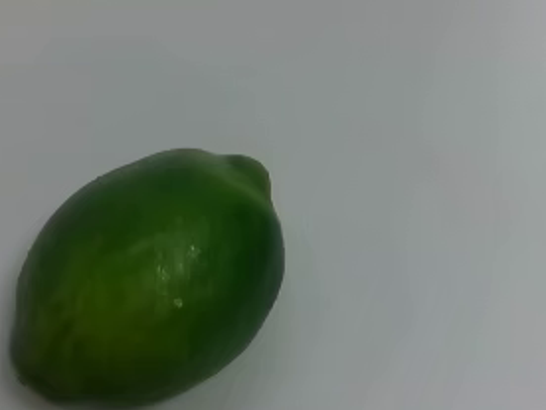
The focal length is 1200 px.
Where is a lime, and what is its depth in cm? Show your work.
Position in the image: (153, 274)
Edges: (18, 279), (279, 279)
Size in the image = 279 - 18 = 261 px
Real size ~ 7.6 cm
Depth = focal length * real size / size in the image = 1200 * 7.6 / 261 = 34.9 cm
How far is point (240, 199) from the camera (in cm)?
35.3
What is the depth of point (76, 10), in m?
0.46
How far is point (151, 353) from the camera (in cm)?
33.5
